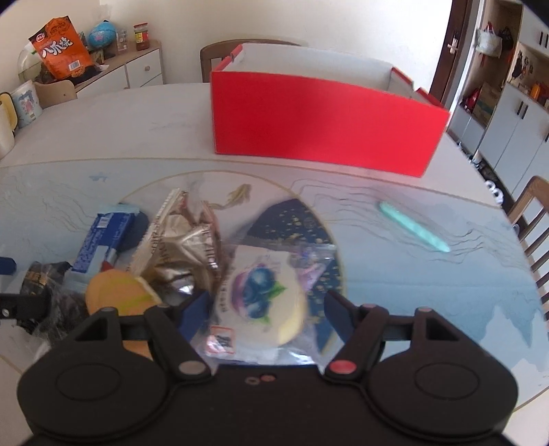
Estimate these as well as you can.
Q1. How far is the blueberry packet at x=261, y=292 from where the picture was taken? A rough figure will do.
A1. approx. 13 cm

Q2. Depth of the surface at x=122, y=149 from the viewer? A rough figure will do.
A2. approx. 31 cm

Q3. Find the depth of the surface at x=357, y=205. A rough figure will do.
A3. approx. 26 cm

